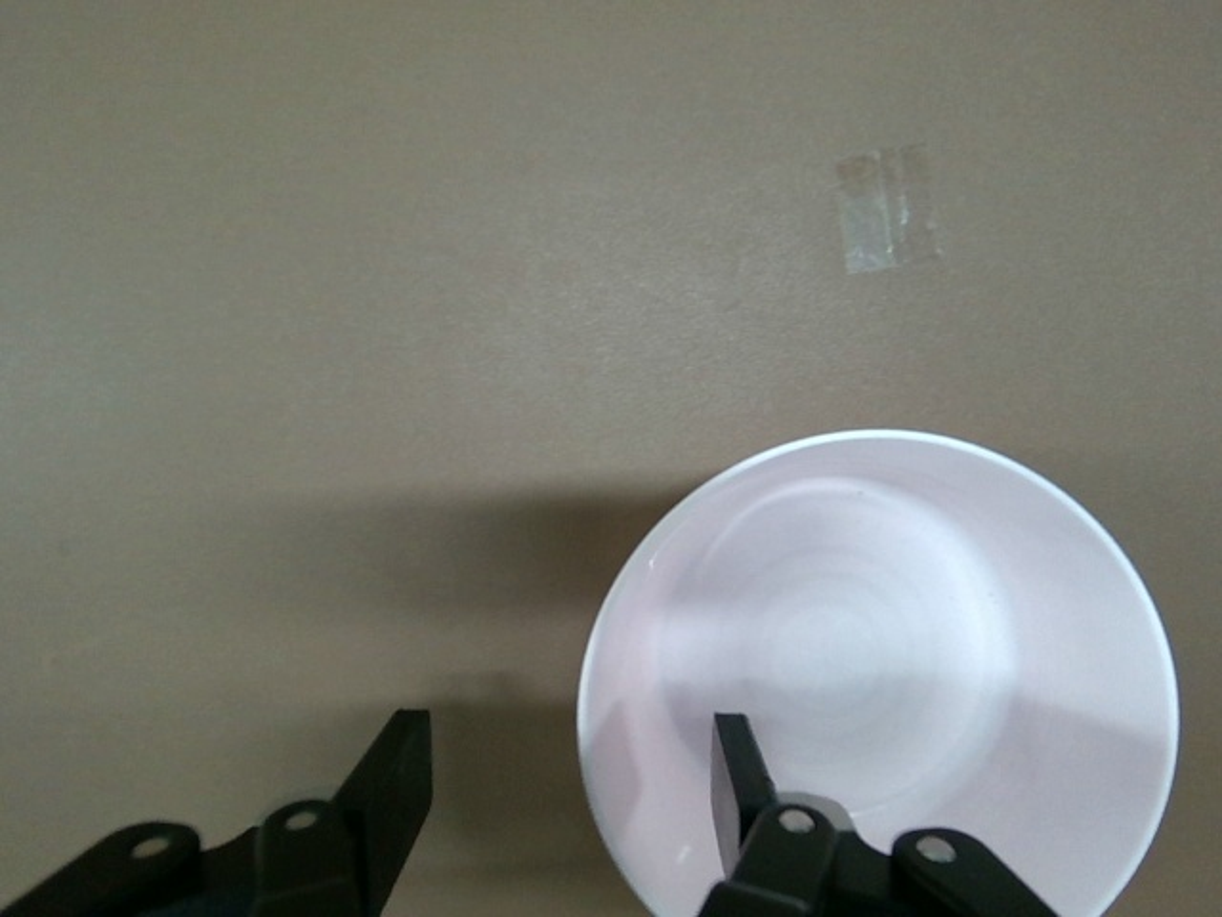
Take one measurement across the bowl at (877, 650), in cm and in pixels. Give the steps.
Real size ~ 12.5 cm
Edge pixels: (581, 673), (1175, 673)
Size in the image = 1175 - 581 = 594 px
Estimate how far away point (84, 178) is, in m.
0.195
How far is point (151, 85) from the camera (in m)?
0.193
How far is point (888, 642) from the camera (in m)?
0.191
